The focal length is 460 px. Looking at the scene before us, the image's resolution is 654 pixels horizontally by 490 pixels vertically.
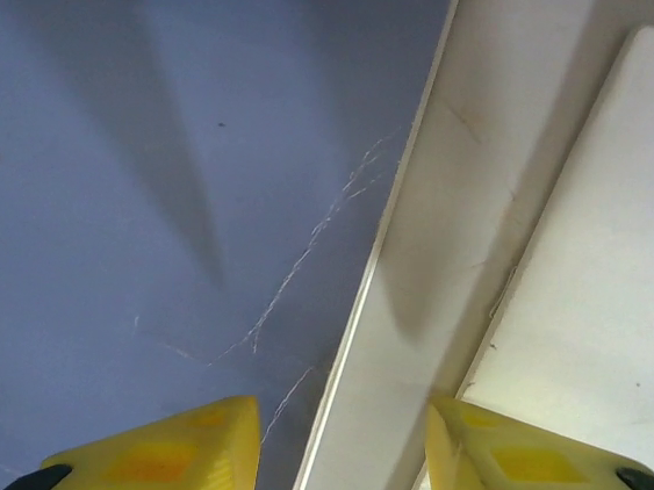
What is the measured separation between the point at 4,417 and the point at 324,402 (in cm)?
9.9

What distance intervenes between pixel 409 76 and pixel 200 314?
0.224ft

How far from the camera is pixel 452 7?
77 millimetres

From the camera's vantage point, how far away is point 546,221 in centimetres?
8.2

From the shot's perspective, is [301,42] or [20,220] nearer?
[301,42]

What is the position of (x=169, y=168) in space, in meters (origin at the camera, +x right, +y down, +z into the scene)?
(-0.033, -0.016, 0.098)

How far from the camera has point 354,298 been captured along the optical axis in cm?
9.5

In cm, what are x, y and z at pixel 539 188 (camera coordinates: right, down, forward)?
(3.8, -1.0, 8.1)

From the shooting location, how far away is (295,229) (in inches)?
3.71

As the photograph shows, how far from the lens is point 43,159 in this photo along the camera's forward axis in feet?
0.34

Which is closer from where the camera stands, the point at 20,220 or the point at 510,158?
the point at 510,158

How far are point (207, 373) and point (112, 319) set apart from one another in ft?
0.09

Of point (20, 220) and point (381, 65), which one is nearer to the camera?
point (381, 65)

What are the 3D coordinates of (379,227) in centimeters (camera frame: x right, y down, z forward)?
(1.0, -0.3, 9.0)

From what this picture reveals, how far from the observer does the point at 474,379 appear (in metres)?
0.09

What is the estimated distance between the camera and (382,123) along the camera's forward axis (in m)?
0.09

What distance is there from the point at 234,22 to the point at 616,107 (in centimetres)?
6.9

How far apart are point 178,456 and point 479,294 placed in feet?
0.20

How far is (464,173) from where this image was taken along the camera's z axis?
3.28 inches

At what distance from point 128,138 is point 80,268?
0.04m

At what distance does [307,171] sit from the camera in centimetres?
9.0
